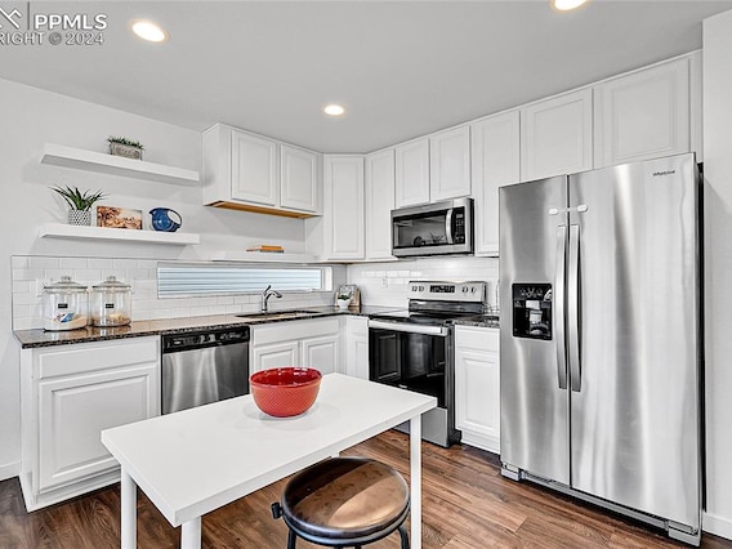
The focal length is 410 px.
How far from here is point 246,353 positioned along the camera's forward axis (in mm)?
3005

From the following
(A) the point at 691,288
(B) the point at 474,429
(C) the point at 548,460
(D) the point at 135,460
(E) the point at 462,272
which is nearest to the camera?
(D) the point at 135,460

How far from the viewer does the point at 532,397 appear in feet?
7.70

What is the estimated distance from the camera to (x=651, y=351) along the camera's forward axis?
196 cm

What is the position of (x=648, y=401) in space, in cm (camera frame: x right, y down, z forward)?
(132, 59, 197)

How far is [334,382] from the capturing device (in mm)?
1709

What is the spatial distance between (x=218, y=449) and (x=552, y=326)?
1.84 meters

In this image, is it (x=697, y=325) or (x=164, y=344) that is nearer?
(x=697, y=325)

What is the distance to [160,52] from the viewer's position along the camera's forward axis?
220 centimetres

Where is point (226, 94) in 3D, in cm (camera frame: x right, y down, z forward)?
(-92, -119, 272)

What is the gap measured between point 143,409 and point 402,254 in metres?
2.25

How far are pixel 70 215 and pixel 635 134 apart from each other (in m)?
3.50

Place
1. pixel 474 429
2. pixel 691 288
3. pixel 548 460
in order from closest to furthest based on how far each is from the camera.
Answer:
pixel 691 288
pixel 548 460
pixel 474 429

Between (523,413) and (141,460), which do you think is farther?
(523,413)

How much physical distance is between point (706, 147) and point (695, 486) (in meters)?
1.57

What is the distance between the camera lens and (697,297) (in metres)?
1.89

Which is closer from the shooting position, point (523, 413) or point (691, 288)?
point (691, 288)

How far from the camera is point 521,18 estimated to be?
1.98m

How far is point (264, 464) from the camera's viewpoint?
100 centimetres

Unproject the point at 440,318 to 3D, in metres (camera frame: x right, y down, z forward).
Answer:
(0.54, 0.33, 3.05)

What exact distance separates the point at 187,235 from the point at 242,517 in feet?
6.23

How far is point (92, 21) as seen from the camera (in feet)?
6.38

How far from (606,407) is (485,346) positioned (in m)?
0.82
